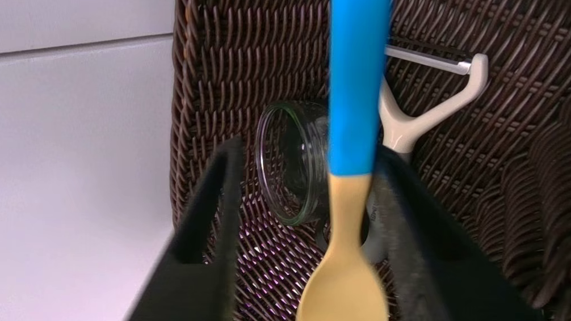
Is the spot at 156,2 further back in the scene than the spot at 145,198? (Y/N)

N

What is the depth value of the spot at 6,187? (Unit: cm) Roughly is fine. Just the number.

18

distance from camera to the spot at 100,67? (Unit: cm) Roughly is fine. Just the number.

17

